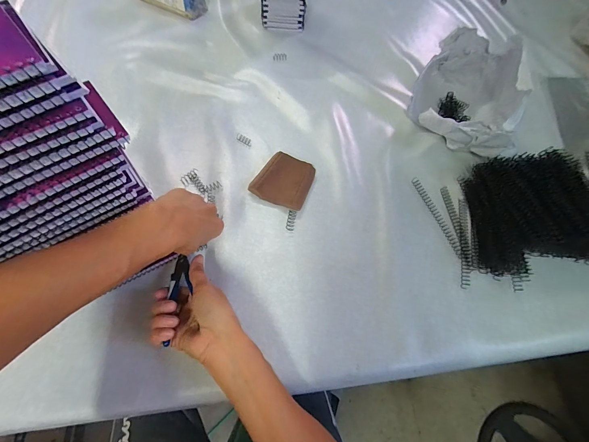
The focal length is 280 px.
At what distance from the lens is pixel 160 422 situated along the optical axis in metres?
0.487

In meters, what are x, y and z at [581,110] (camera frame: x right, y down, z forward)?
(0.640, -0.247, 0.630)

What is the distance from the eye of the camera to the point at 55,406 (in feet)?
1.038

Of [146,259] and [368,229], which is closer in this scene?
[146,259]

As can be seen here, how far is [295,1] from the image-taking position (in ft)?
2.072

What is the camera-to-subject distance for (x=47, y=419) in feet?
1.019

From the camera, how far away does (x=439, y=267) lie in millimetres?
422

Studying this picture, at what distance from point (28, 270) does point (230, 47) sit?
2.046ft

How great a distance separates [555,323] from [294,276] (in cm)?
37.0

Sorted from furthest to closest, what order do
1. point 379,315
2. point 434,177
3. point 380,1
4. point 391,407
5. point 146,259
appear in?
point 391,407 > point 380,1 > point 434,177 > point 379,315 > point 146,259

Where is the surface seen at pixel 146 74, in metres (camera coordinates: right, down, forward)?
(-0.297, -0.293, 0.566)

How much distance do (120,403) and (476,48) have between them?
2.512 feet

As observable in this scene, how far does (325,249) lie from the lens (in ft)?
1.396

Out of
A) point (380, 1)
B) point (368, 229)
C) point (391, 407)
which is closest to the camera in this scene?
point (368, 229)

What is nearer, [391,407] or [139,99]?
[139,99]

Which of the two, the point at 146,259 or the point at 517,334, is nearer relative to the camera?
the point at 146,259

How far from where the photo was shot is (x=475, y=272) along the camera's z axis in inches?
16.53

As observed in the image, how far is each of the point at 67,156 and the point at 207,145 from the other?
31.0cm

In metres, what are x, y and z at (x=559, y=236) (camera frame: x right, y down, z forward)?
(0.356, 0.020, 0.379)

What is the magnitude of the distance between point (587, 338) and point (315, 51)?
71.5 cm

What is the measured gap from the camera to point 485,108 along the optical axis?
0.552m

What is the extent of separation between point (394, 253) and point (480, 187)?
7.08 inches

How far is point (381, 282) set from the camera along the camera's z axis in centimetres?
40.4
